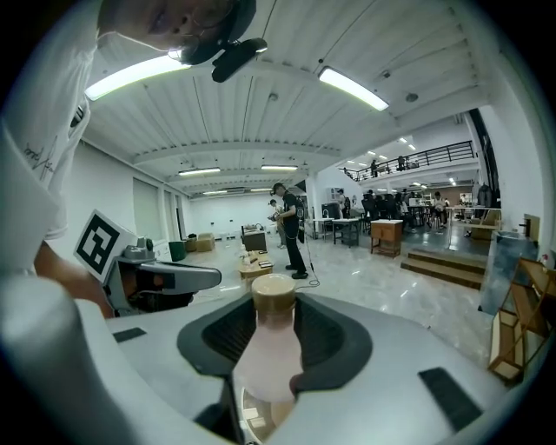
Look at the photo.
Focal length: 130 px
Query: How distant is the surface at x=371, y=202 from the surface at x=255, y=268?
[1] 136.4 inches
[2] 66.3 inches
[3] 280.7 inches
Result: [1]
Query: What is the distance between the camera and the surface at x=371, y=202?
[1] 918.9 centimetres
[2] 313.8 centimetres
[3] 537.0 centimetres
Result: [2]
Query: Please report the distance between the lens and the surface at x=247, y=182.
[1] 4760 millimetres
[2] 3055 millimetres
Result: [1]
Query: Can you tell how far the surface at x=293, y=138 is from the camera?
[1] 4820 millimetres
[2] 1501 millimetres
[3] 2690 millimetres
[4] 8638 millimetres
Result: [3]
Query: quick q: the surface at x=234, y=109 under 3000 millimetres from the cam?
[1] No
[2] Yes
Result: [2]
